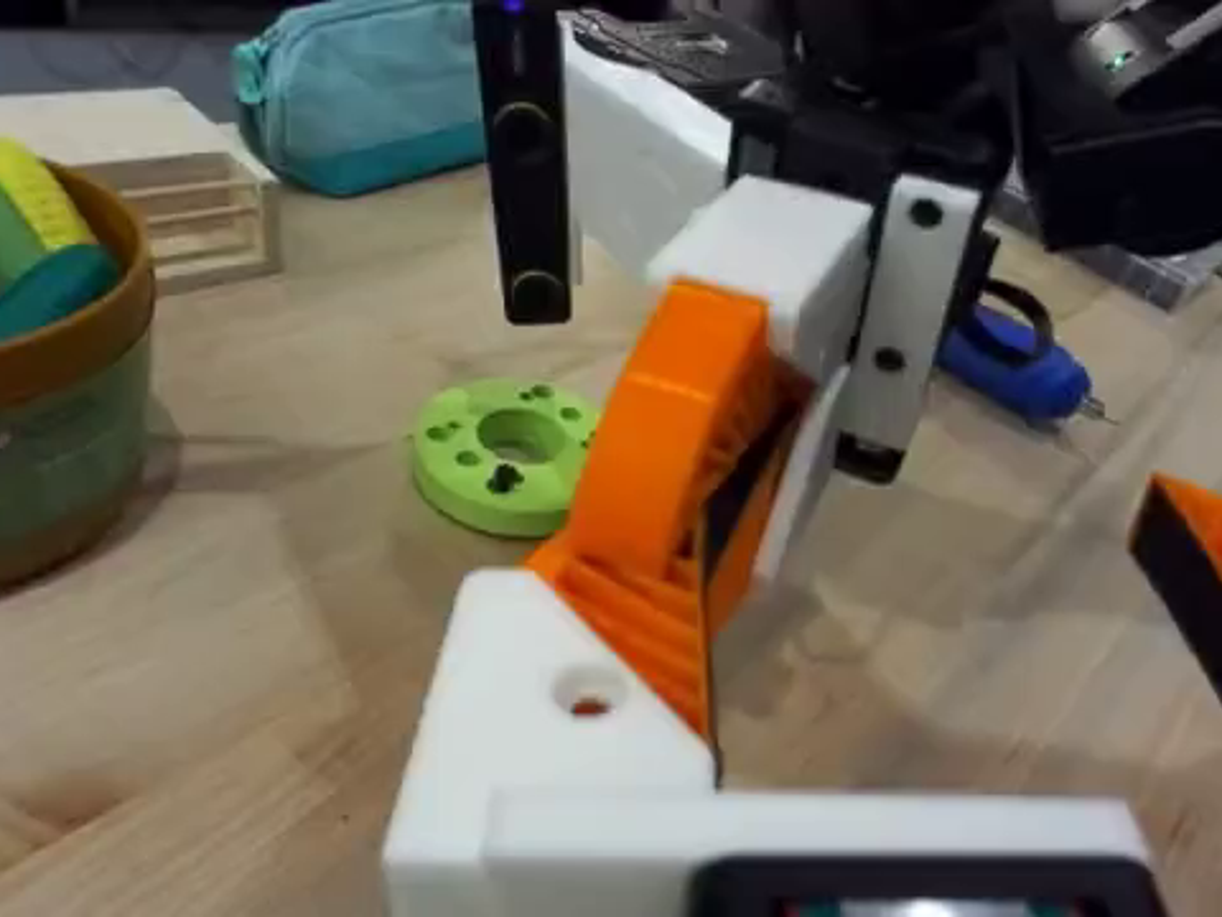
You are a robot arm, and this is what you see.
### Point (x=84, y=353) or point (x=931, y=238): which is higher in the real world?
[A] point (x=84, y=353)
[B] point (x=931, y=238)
B

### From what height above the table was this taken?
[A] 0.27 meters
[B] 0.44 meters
A

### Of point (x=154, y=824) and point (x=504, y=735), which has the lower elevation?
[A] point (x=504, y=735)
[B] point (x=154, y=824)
B

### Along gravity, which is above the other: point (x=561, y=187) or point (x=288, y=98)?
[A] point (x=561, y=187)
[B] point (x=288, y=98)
A

